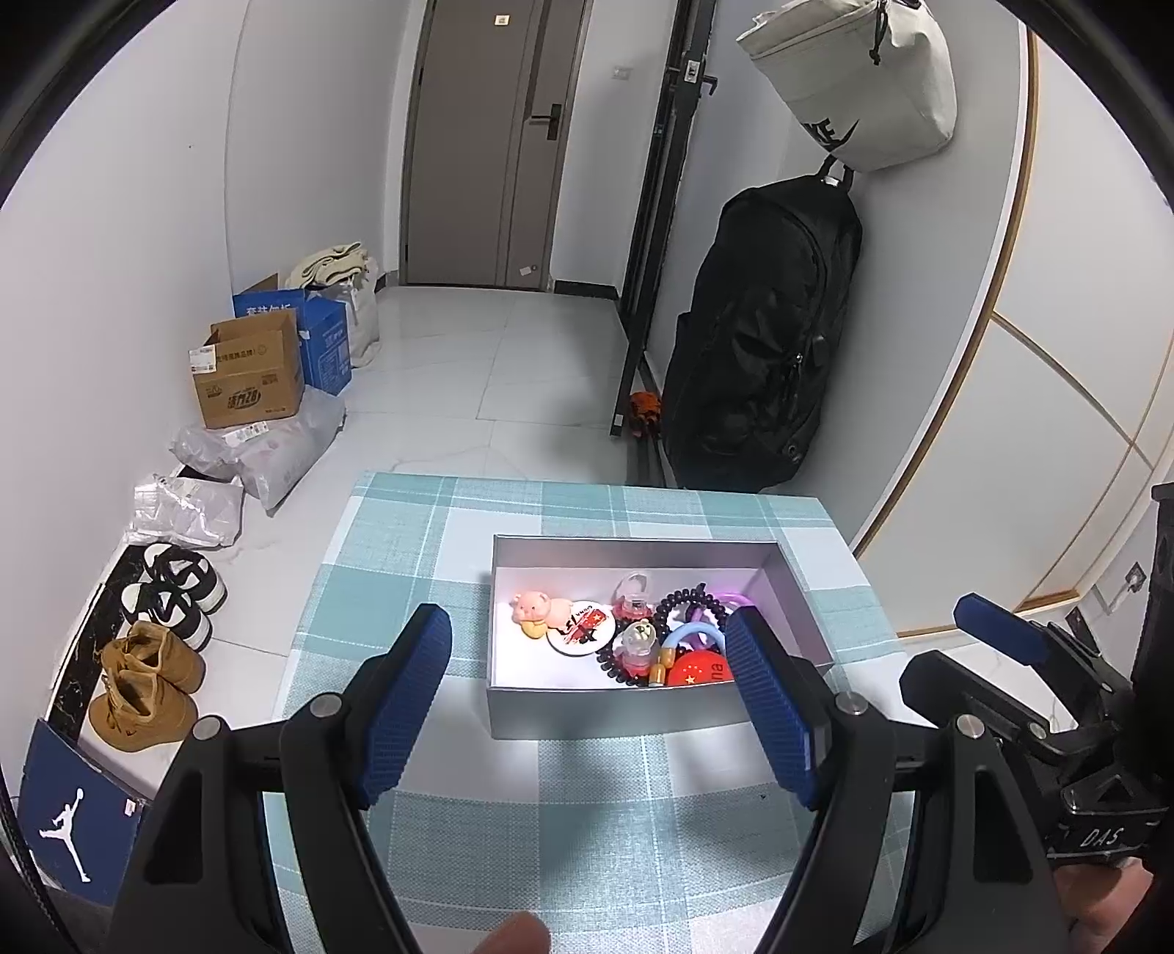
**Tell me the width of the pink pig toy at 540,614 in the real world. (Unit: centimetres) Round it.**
3 centimetres or so.

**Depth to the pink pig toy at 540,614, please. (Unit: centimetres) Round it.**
Roughly 26 centimetres.

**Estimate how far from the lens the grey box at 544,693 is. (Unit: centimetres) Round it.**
Looks like 18 centimetres.

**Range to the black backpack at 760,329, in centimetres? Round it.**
Around 45 centimetres.

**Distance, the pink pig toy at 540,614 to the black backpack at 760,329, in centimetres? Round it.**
I'd say 39 centimetres.

